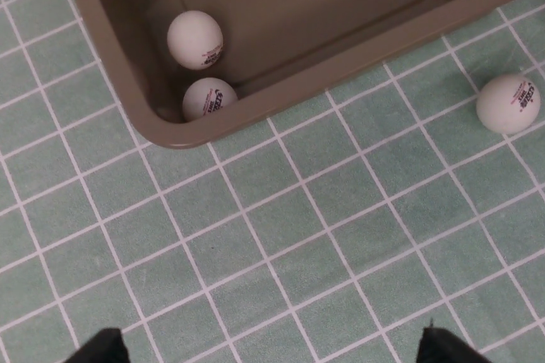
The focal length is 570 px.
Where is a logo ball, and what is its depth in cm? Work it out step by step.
Pixel: (508, 103)
Opposite edges: (493, 79), (523, 129)
Size in the image = √((523 - 493)² + (129 - 79)²) = 58 px
Physical size ≈ 3.9 cm
Distance = focal length · physical size / size in the image = 570 · 3.9 / 58 = 38.3 cm
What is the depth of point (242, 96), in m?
0.427
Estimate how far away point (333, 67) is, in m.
0.332
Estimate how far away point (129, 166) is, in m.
0.424
